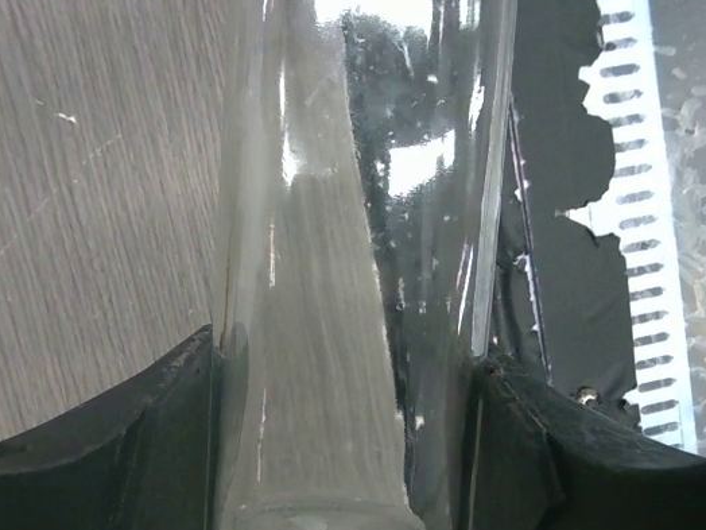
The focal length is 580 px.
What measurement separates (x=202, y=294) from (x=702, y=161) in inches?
8.94

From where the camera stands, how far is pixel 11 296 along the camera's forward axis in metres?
0.241

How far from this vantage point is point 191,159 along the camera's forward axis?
0.242 metres

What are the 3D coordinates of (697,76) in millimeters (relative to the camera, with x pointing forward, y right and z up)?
(253, 150, 82)

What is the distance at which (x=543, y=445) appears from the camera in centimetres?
7.7

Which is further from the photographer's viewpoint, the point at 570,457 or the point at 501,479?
the point at 501,479

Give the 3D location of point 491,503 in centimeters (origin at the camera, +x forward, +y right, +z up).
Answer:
(10.1, 2.4, -4.2)

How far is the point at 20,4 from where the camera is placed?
230mm

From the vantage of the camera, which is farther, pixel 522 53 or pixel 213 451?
pixel 522 53

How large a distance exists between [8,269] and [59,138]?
5.9cm

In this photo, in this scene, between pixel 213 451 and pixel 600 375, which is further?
pixel 600 375

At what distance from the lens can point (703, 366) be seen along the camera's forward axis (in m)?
0.268

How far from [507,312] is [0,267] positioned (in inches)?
8.54

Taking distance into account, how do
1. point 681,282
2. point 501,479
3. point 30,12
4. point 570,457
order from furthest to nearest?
point 681,282, point 30,12, point 501,479, point 570,457

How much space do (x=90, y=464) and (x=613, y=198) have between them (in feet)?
0.802

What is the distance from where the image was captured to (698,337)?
0.872ft

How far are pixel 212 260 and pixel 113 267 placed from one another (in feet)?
0.135

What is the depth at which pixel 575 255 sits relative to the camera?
0.257m

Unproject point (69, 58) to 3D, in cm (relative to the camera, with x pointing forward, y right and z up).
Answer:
(23.4, -11.4, 8.3)

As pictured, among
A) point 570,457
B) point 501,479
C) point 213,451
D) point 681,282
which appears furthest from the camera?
point 681,282

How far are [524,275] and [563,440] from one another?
18.8 centimetres

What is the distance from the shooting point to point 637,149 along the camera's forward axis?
0.835ft

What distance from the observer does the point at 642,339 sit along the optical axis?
0.264 meters
